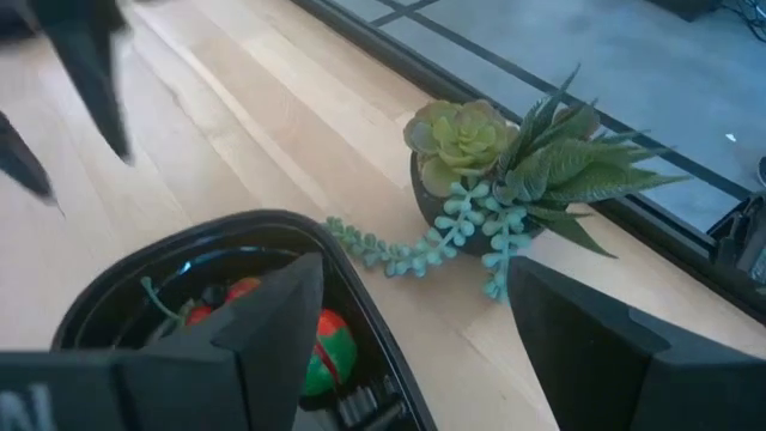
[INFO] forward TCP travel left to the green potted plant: 4.4in
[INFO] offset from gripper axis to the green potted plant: right 2.2in / up 0.1in
